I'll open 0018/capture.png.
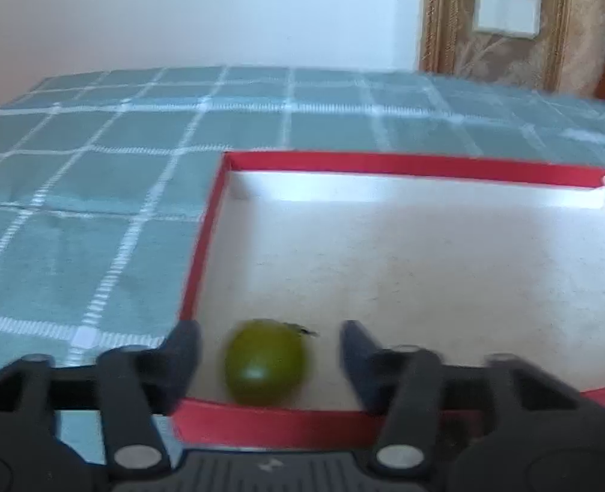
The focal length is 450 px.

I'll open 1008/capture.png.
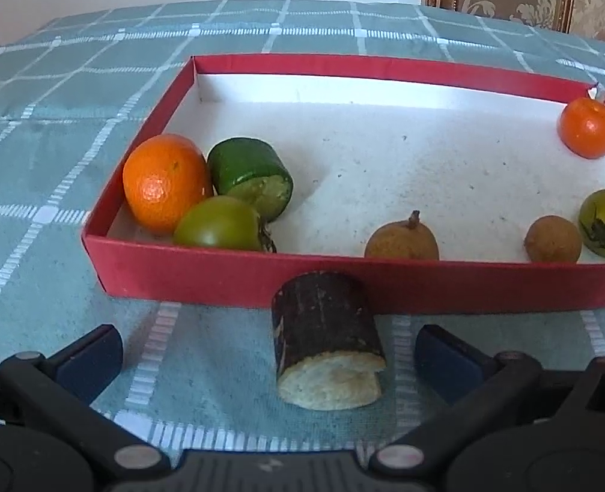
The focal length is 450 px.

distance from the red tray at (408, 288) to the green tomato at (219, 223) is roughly 71 mm
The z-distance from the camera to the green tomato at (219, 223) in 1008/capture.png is 158 mm.
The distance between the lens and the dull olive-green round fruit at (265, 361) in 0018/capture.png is 161 mm.
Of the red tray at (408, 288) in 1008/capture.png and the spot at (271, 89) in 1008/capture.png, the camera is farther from the spot at (271, 89) in 1008/capture.png.
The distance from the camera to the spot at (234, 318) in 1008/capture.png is 168 mm.
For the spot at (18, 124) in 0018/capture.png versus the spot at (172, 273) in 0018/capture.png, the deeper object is the spot at (18, 124) in 0018/capture.png.
